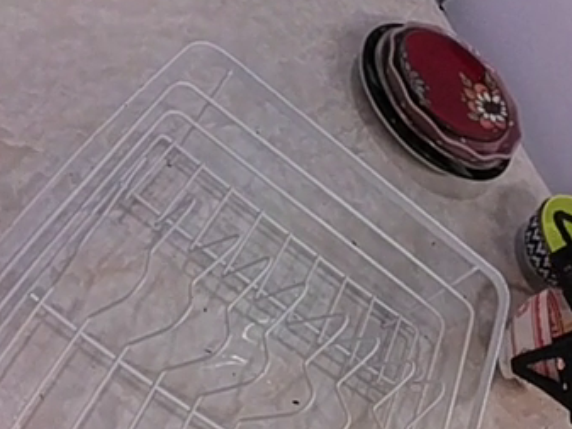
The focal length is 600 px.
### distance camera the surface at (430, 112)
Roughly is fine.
24 inches.

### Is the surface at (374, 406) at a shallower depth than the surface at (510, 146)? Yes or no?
Yes.

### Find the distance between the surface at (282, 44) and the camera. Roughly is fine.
25 inches.

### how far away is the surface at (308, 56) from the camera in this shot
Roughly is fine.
25 inches.

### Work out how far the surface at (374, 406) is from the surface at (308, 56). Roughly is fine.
15 inches.

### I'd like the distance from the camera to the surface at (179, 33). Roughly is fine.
22 inches.

